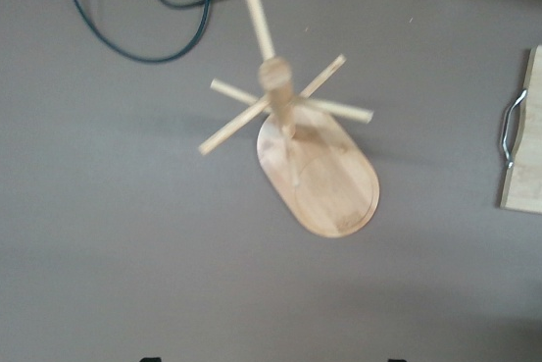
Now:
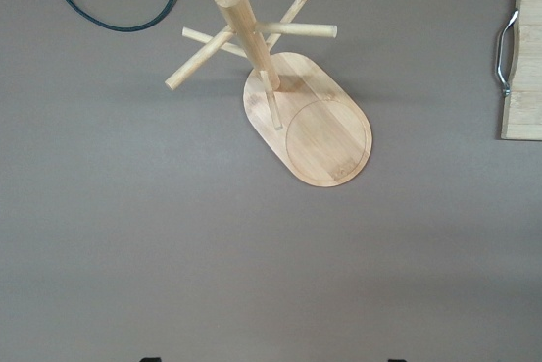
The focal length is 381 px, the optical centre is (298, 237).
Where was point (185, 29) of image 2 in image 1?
[215, 81]
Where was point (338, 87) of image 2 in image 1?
[352, 143]
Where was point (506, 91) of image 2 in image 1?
[508, 164]
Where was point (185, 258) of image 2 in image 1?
[181, 293]
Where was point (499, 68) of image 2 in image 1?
[504, 141]
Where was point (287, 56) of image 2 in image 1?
[306, 109]
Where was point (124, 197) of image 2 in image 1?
[125, 226]
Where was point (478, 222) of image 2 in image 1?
[472, 284]
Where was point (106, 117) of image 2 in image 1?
[114, 144]
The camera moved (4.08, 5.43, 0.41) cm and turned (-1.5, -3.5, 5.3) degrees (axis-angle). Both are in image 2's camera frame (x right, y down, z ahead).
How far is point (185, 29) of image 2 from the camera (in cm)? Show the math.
Same point in image 1: (215, 81)
Lens distortion: small
Without the rotation = (215, 81) rotated by (1.5, 3.5, -5.3) degrees = (224, 79)
Disparity in y = 79 - 29 = 50 px
Pixels from centre = 79 - 237 = -158 px
Depth = (focal length * move down - pixels from centre * move ahead) / disparity = (381 * 5.43 - (-158) * 0.41) / 50 = (2068.83 - (-64.78)) / 50 = 2133.61 / 50 = 42.7 cm
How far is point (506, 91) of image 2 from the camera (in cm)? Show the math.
Same point in image 1: (508, 164)
Lens distortion: small
Without the rotation = (508, 164) rotated by (1.5, 3.5, -5.3) degrees = (532, 130)
Disparity in y = 130 - 91 = 39 px
Pixels from centre = 130 - 237 = -107 px
Depth = (focal length * move down - pixels from centre * move ahead) / disparity = (381 * 5.43 - (-107) * 0.41) / 39 = (2068.83 - (-43.87)) / 39 = 2112.7 / 39 = 54.2 cm
